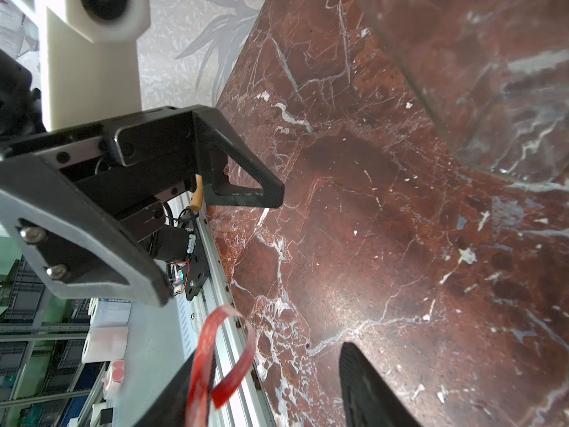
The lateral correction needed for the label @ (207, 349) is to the left.
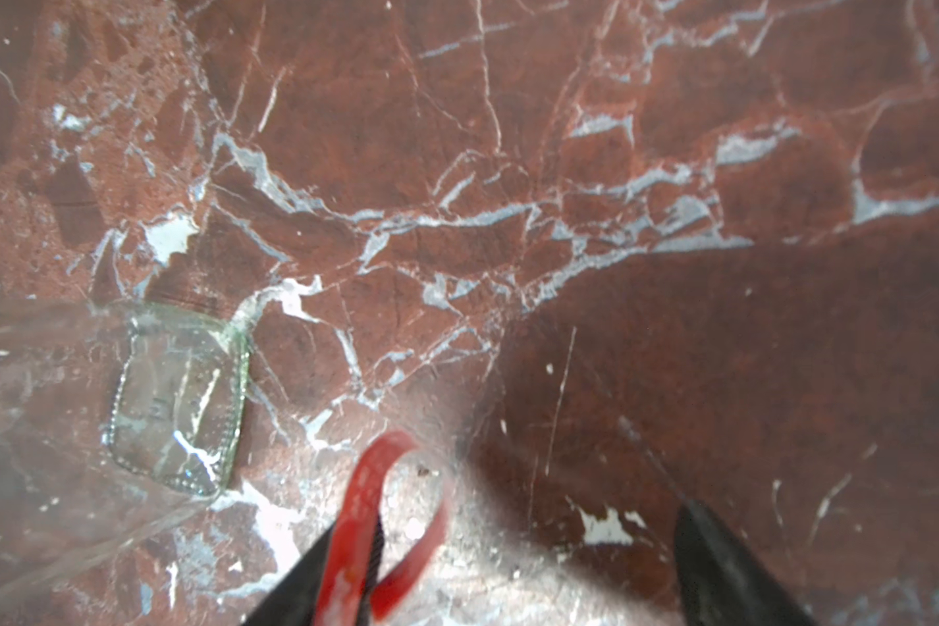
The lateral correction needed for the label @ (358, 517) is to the left.
